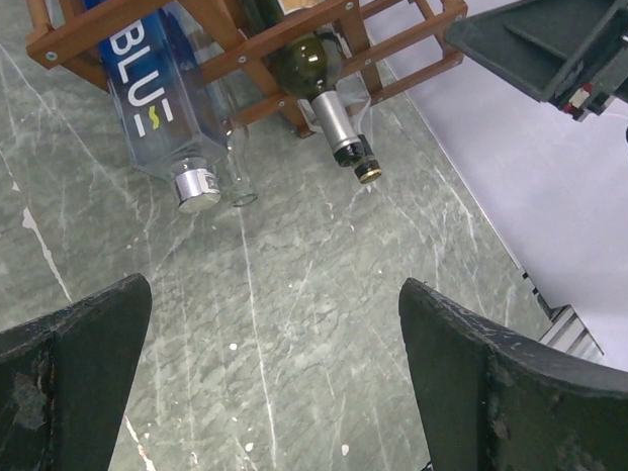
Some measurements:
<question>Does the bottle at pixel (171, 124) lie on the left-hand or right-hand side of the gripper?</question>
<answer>left</answer>
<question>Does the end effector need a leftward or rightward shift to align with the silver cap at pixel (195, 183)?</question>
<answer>left</answer>
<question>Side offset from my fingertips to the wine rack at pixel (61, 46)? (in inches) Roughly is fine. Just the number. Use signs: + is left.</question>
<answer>6</answer>
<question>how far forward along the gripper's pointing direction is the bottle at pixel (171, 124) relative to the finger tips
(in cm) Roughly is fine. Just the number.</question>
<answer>18</answer>
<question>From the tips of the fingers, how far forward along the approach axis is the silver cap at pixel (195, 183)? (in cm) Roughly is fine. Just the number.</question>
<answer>15</answer>
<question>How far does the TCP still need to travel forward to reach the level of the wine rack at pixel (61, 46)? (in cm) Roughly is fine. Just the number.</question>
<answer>21</answer>
